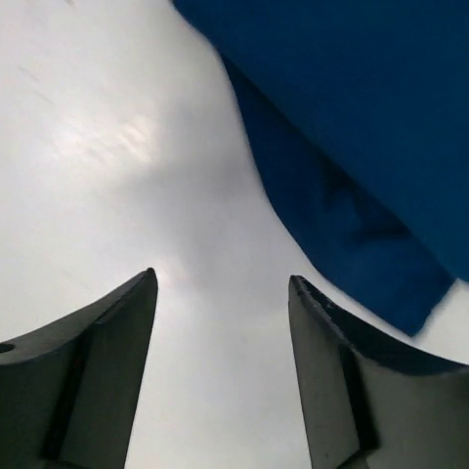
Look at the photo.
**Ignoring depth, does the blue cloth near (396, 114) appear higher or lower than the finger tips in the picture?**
higher

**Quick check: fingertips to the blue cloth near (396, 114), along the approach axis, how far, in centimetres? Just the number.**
14.6

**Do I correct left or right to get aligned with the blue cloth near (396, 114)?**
right

